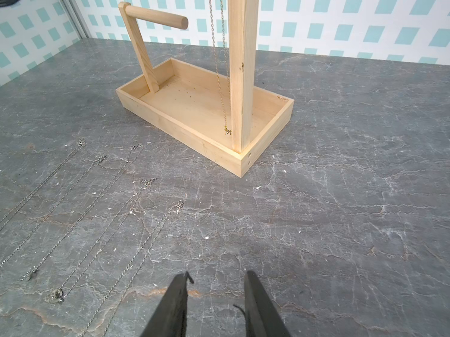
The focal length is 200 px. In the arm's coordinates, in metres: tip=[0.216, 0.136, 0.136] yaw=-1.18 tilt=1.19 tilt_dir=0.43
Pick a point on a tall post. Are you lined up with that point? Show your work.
Tall post: pixel (240, 78)
Spot straight below the gripper: (228, 328)
Error right in the image ≈ 0.023 m
Error up in the image ≈ 0.179 m
Image right, in the arm's axes = (cos(yaw), sin(yaw)) = (cos(-1.18), sin(-1.18)) = (0.381, -0.925)
Image up, in the arm's axes = (-sin(yaw), cos(yaw)) = (0.925, 0.381)
Move = error right × image right + error up × image up = 0.023 × (0.381, -0.925) + 0.179 × (0.925, 0.381) = (0.174, 0.047) m
Goal = tip + move = (0.216, 0.136) + (0.174, 0.047) = (0.390, 0.183) m
Length of the move = √(0.174² + 0.047²) = 0.180 m
Lined up (within 0.02 m)? 0.180 ≥ 0.02, so no
